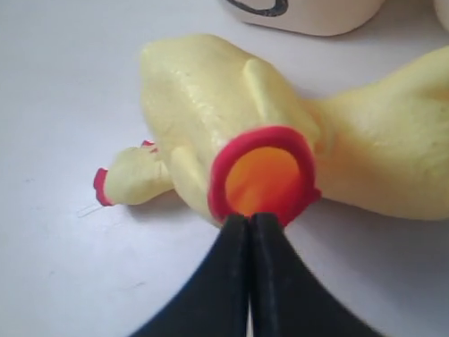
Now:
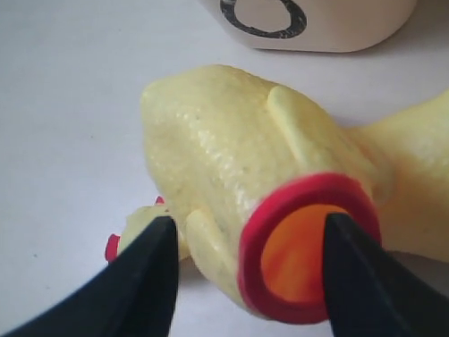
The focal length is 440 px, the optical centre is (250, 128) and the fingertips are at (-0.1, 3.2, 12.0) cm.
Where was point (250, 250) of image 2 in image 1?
[218, 175]
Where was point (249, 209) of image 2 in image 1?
[220, 146]
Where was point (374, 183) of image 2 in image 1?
[316, 140]
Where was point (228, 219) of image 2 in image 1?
[205, 152]
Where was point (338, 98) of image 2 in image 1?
[306, 74]
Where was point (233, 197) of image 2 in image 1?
[210, 137]
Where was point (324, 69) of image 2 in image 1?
[299, 48]
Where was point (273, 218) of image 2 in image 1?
[236, 153]
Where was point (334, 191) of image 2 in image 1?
[283, 140]
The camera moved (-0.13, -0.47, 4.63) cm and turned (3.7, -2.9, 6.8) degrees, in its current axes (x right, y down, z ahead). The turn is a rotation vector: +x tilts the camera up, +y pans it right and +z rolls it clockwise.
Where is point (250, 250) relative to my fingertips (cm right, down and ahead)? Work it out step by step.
In image 1: (218, 175)
Lens distortion: small
Without the rotation = (218, 175) rotated by (-3.7, 2.9, -6.8) degrees = (248, 206)
Disparity in y = 206 - 250 = -44 px
Pixels from centre = 206 - 128 = 78 px
Depth = (focal length * move down - pixels from centre * move ahead) / disparity = (440 * (-0.47) - 78 * 4.63) / (-44) = (-206.8 - 361.14) / (-44) = -567.94 / (-44) = 12.9 cm
Right of the camera = (x - centre x) * depth / focal length = (250 - 250) * 12.9 / 440 = 0.0 cm
Down from the camera = (y - centre y) * depth / focal length = (250 - 128) * 12.9 / 440 = 3.6 cm
From the fingertips = (right, down, depth) - fingertips = (0.0, 3.6, 12.9) - (-0.1, 3.2, 12.0) = (0.1, 0.4, 0.9) cm
Between the fingers? maybe
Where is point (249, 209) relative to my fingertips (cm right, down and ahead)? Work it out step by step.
In image 1: (220, 146)
Lens distortion: small
Without the rotation = (220, 146) rotated by (-3.7, 2.9, -6.8) degrees = (246, 177)
Disparity in y = 177 - 209 = -32 px
Pixels from centre = 177 - 128 = 49 px
Depth = (focal length * move down - pixels from centre * move ahead) / disparity = (440 * (-0.47) - 49 * 4.63) / (-32) = (-206.8 - 226.87) / (-32) = -433.67 / (-32) = 13.6 cm
Right of the camera = (x - centre x) * depth / focal length = (249 - 250) * 13.6 / 440 = 0.0 cm
Down from the camera = (y - centre y) * depth / focal length = (209 - 128) * 13.6 / 440 = 2.5 cm
From the fingertips = (right, down, depth) - fingertips = (0.0, 2.5, 13.6) - (-0.1, 3.2, 12.0) = (0.1, -0.7, 1.6) cm
Between the fingers? no
